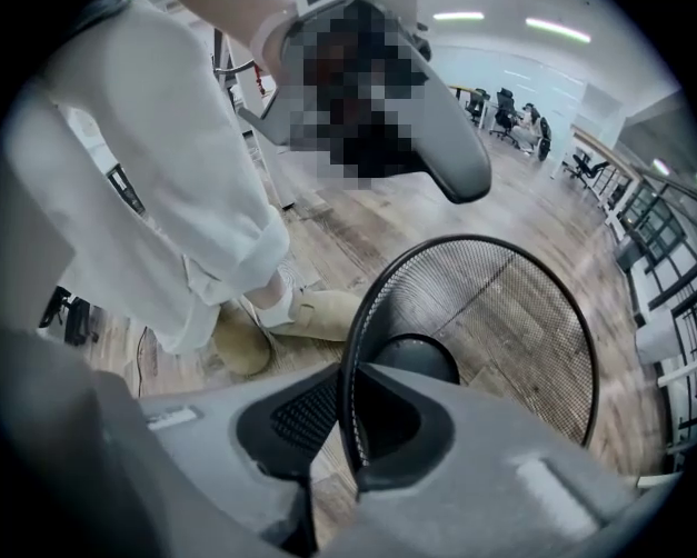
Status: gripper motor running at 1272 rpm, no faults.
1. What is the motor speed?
1272 rpm
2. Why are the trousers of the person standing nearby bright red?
They aren't red; the trousers of the person standing nearby are white.
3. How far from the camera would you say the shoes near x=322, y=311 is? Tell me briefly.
The shoes near x=322, y=311 are at a depth of 325mm.
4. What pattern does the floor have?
The floor has a wood-grain plank pattern.
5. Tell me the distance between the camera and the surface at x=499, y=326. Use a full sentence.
In camera coordinates, the surface at x=499, y=326 has a depth of 327mm.
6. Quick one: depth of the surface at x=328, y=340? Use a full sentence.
The surface at x=328, y=340 has a depth from the camera of 361mm.
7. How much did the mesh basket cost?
The photo doesn't show the basket's price, so I can't tell.
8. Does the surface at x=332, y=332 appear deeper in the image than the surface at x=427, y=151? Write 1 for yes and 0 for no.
1
